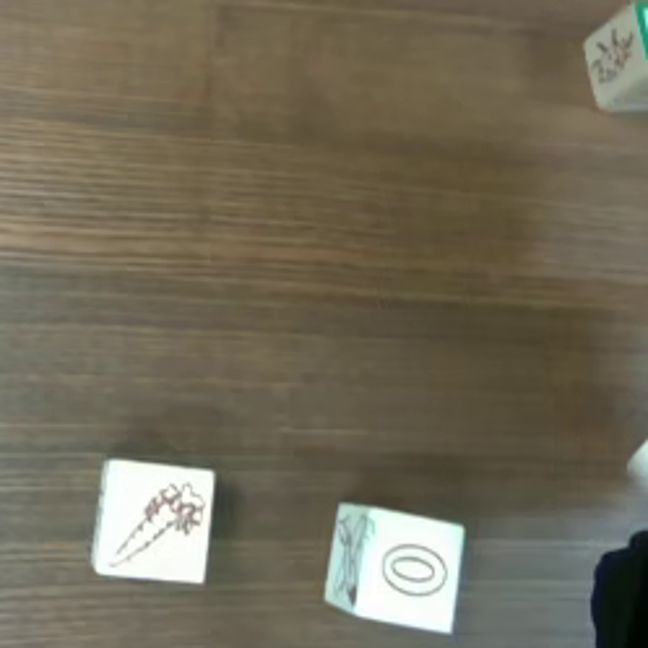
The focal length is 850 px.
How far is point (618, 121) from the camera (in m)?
0.316
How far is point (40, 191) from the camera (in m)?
0.272
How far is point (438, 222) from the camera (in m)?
0.294
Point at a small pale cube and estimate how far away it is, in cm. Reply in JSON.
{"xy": [154, 495], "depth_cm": 22.8}
